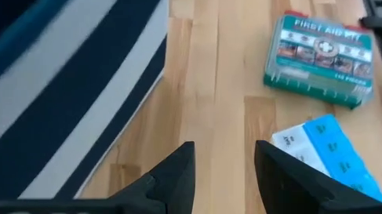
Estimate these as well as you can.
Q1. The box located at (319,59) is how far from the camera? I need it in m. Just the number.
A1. 0.354

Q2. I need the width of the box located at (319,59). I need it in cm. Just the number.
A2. 14.2

